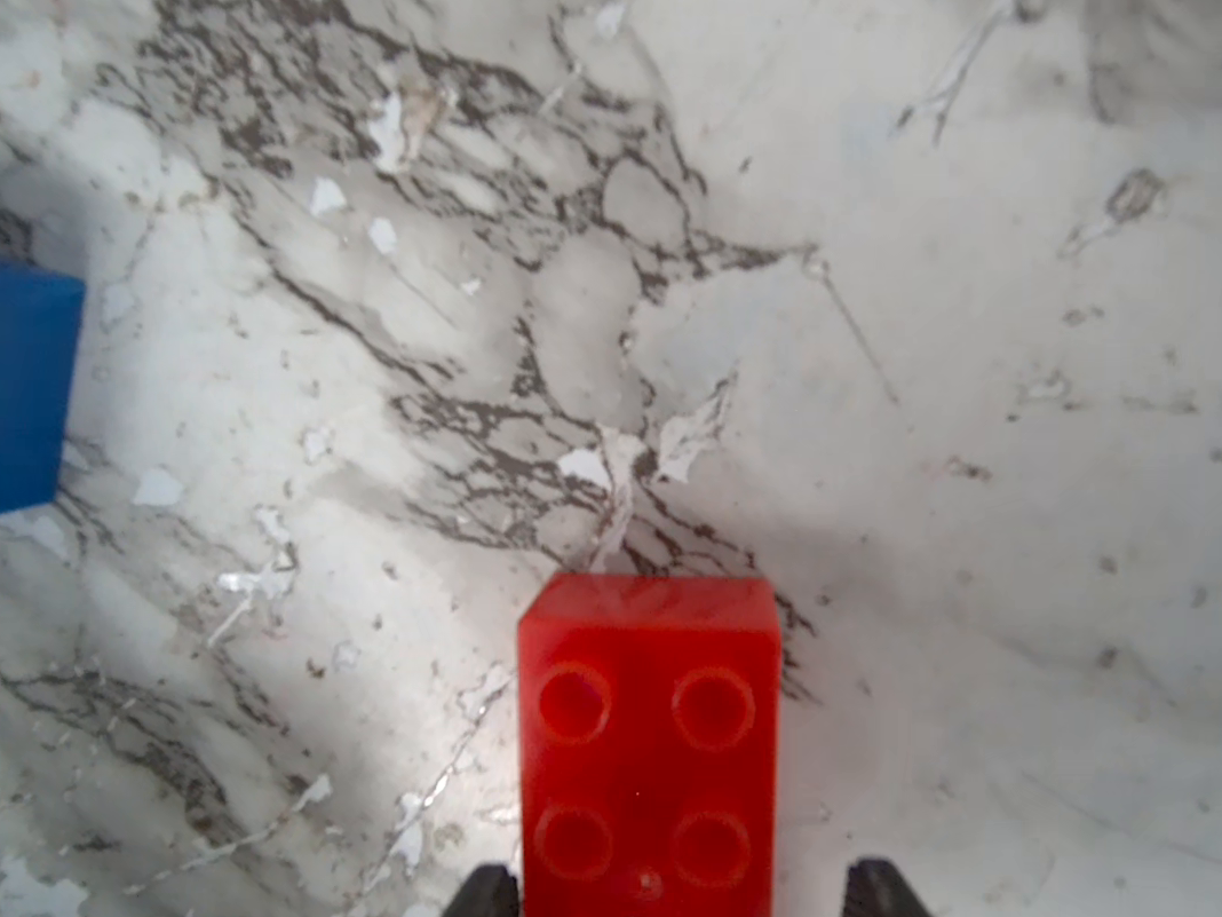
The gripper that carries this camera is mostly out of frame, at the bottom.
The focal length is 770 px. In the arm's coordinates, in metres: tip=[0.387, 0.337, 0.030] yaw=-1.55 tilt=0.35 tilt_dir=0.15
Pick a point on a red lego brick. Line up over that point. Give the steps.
Red lego brick: at (644, 655)
Where the gripper would land: (666, 915)
Error right in the picture ≈ -0.002 m
Error up in the picture ≈ 0.032 m
Picture right, in the arm's axes = (cos(yaw), sin(yaw)) = (cos(-1.55), sin(-1.55)) = (0.021, -1.000)
Picture up, in the arm's axes = (-sin(yaw), cos(yaw)) = (1.000, 0.021)
Move = error right · picture right + error up · picture up = -0.002 · (0.021, -1.000) + 0.032 · (1.000, 0.021) = (0.032, 0.003) m
New position = tip + move = (0.387, 0.337) + (0.032, 0.003) = (0.419, 0.340) m
Length of the move = √(0.032² + 0.003²) = 0.032 m
Lined up to begin with (within 0.02 m)? 0.032 ≥ 0.02, so no
